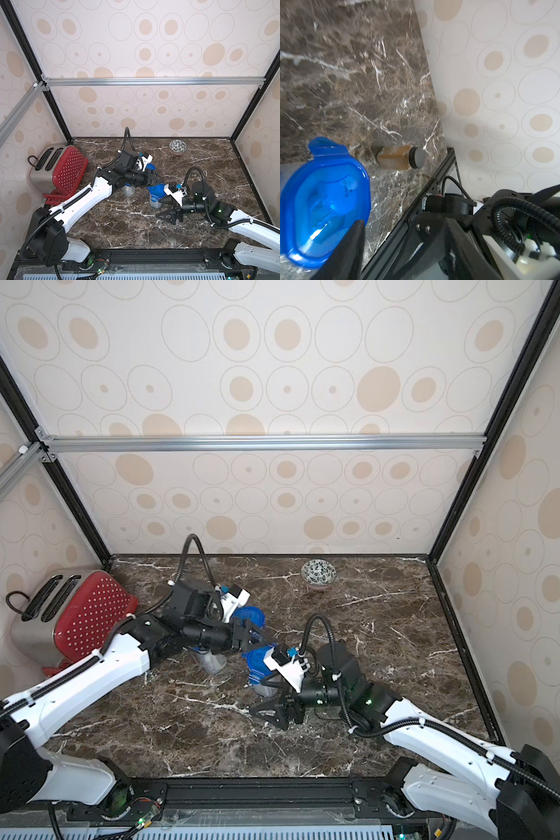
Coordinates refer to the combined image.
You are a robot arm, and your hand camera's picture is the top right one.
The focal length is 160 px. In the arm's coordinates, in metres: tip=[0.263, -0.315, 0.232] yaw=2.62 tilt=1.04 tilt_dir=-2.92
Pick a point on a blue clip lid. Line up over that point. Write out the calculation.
Blue clip lid: pixel (322, 206)
Spot straight below the gripper: (339, 208)
Gap right in the picture ~ -0.014 m
Gap up in the picture ~ 0.005 m
Picture right, in the arm's axes = (cos(yaw), sin(yaw)) = (cos(2.62), sin(2.62)) = (-0.867, 0.498)
Picture up, in the arm's axes = (-sin(yaw), cos(yaw)) = (-0.498, -0.867)
Move = gap right * picture right + gap up * picture up = -0.014 * (-0.867, 0.498) + 0.005 * (-0.498, -0.867) = (0.010, -0.011) m
Goal = tip + move = (0.263, -0.315) + (0.010, -0.011) = (0.273, -0.326) m
Distance to move = sqrt(0.010**2 + (-0.011)**2) = 0.015 m
Lined up to begin with (within 0.02 m)? 0.015 < 0.02, so yes
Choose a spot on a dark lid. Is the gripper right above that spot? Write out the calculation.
Dark lid: pixel (419, 158)
Spot straight below the gripper: (339, 208)
Gap right in the picture ~ 0.192 m
Gap up in the picture ~ 0.050 m
Picture right, in the arm's axes = (cos(yaw), sin(yaw)) = (cos(2.62), sin(2.62)) = (-0.867, 0.498)
Picture up, in the arm's axes = (-sin(yaw), cos(yaw)) = (-0.498, -0.867)
Move = gap right * picture right + gap up * picture up = 0.192 * (-0.867, 0.498) + 0.050 * (-0.498, -0.867) = (-0.191, 0.052) m
Goal = tip + move = (0.263, -0.315) + (-0.191, 0.052) = (0.072, -0.263) m
Distance to move = sqrt((-0.191)**2 + 0.052**2) = 0.198 m
Lined up (within 0.02 m)? 0.198 >= 0.02, so no
